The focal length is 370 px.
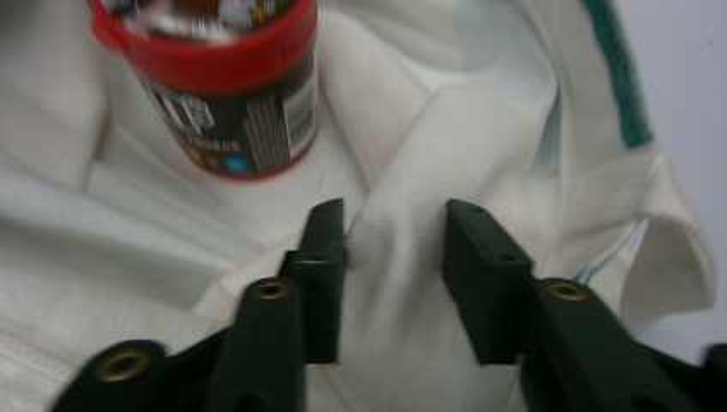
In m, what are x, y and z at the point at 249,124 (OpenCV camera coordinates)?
(-0.039, -0.028, 0.127)

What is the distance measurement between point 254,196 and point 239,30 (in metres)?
0.074

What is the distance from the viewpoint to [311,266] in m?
0.073

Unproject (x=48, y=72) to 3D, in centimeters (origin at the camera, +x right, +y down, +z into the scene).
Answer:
(-13.4, -5.6, 15.8)

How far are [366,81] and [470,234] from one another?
10.3 cm

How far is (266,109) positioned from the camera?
0.124 meters

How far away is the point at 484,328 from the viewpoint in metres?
0.076

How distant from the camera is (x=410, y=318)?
9.1 centimetres

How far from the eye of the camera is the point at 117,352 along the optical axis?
0.185 feet

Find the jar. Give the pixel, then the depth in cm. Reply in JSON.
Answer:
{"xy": [223, 84], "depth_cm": 10.8}

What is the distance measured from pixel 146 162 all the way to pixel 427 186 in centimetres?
12.7

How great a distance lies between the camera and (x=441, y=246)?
96mm

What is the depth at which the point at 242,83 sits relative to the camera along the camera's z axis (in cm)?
11.0

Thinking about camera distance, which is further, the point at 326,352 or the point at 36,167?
the point at 36,167

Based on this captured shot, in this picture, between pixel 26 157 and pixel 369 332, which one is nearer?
pixel 369 332

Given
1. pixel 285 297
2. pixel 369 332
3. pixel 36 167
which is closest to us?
pixel 285 297

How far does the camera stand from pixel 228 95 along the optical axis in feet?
0.368
